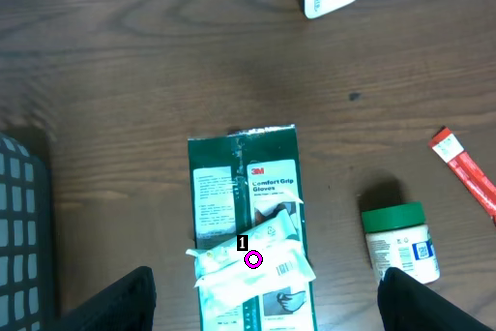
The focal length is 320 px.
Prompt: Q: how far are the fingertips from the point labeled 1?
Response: 0.262 m.

